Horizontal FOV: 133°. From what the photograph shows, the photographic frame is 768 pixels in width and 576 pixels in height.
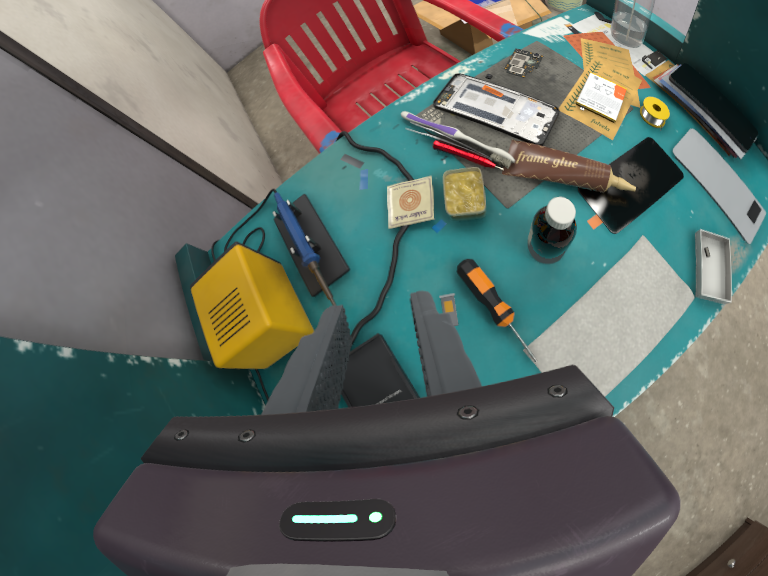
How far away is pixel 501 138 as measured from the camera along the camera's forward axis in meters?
0.374

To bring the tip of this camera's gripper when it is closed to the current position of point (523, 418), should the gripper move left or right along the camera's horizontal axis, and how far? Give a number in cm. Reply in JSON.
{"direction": "right", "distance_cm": 3.0}

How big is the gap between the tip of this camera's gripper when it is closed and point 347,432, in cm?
12.0

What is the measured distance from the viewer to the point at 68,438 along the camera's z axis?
14.5cm

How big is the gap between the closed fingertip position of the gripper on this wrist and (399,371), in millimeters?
174

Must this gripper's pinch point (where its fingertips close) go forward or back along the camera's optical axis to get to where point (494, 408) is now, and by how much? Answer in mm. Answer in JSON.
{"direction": "back", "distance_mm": 121}

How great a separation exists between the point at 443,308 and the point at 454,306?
0.48 inches

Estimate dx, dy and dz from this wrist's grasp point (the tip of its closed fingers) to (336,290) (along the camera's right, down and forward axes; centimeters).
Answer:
(-5.6, -1.4, 21.6)

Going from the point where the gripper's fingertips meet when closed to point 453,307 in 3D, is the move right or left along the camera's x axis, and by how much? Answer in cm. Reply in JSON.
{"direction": "right", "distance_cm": 7.7}

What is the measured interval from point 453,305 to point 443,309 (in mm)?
12

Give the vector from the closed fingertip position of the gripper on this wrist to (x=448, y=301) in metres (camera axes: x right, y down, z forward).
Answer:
(0.072, -0.002, 0.170)

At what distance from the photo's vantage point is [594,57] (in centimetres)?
35.3

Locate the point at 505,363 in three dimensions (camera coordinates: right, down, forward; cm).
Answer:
(12.6, 7.9, 32.3)

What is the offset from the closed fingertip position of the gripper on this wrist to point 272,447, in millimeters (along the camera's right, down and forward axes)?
(-22, 17, -122)

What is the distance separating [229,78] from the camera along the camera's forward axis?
6.303 feet

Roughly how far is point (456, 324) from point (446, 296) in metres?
0.032

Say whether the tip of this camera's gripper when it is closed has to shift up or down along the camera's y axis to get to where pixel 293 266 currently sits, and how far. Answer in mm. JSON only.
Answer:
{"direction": "up", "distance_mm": 46}

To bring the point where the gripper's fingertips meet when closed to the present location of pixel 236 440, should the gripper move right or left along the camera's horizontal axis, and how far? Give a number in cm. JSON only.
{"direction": "left", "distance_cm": 3.2}

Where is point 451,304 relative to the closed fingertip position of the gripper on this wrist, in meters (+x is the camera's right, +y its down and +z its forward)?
(0.075, 0.001, 0.168)

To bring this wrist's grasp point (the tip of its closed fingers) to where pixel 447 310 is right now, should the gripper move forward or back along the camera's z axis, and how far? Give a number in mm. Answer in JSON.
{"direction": "forward", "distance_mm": 168}
